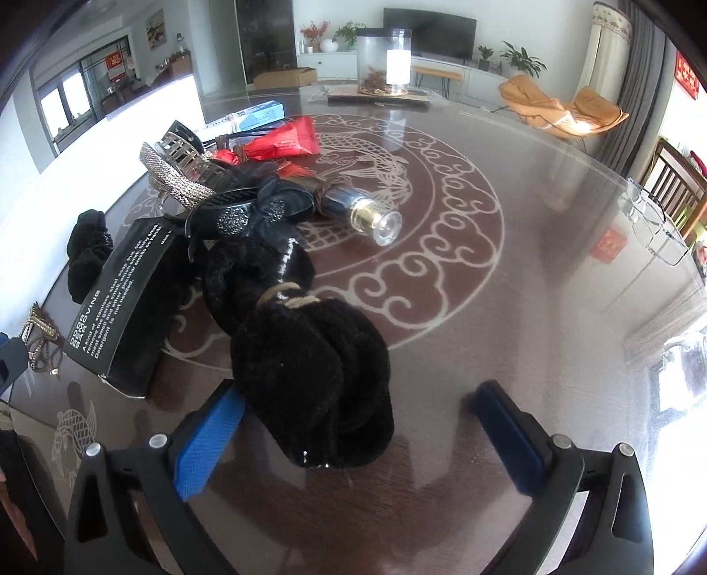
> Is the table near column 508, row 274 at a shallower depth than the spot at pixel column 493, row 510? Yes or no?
No.
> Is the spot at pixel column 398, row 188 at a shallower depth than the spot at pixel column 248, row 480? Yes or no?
No.
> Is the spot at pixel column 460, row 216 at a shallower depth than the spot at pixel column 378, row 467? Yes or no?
No.
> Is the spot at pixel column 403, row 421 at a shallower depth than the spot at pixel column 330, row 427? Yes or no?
No.
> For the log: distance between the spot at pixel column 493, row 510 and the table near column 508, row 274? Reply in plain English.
In the real scene, the spot at pixel column 493, row 510 and the table near column 508, row 274 are separated by 0.133 m, point to point.
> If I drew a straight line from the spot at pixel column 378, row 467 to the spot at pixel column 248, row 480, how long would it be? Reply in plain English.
distance from the spot at pixel column 378, row 467 to the spot at pixel column 248, row 480 is roughly 0.056 m
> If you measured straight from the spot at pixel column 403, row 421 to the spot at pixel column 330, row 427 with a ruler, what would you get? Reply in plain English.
The distance separating the spot at pixel column 403, row 421 and the spot at pixel column 330, row 427 is roughly 0.041 m.
